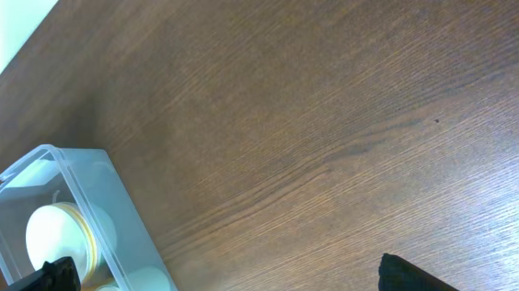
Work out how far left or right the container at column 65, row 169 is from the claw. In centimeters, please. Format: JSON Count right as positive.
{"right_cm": -18.7}

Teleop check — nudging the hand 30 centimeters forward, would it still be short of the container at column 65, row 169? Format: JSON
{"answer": false}

